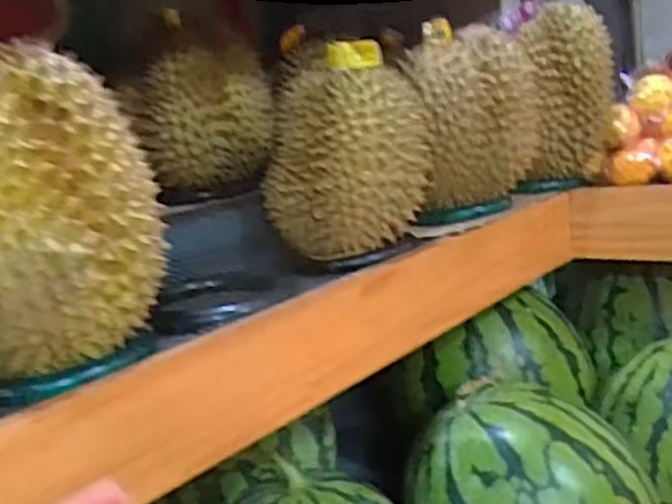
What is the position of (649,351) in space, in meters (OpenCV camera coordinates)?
(0.415, 0.132, 1.022)

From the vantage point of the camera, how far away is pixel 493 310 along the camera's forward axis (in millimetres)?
1087

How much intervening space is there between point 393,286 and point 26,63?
16.33 inches

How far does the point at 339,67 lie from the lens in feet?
2.642

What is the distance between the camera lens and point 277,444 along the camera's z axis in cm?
91.9

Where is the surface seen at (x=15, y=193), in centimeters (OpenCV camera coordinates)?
(-20.7, -3.8, 50.6)

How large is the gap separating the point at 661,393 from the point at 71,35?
2.815 feet

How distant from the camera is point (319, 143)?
77.9 cm

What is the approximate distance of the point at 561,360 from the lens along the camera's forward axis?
43.11 inches

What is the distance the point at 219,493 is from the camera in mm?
897

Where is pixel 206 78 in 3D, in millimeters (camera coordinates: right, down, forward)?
(-150, -202, 905)

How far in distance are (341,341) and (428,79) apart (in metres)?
0.349

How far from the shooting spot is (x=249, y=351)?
0.638m

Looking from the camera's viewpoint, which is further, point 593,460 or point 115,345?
point 593,460

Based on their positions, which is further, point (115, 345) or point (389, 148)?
point (389, 148)

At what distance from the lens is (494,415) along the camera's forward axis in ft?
2.752

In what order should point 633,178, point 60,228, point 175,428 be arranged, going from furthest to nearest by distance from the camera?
point 633,178 → point 175,428 → point 60,228

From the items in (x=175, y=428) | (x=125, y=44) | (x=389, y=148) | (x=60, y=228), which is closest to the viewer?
(x=60, y=228)

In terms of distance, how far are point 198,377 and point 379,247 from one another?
309mm

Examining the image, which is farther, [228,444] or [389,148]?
[389,148]

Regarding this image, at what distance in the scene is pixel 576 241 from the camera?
1.142 m

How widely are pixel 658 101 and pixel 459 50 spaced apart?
39.7cm

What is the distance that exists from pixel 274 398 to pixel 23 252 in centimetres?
25.2
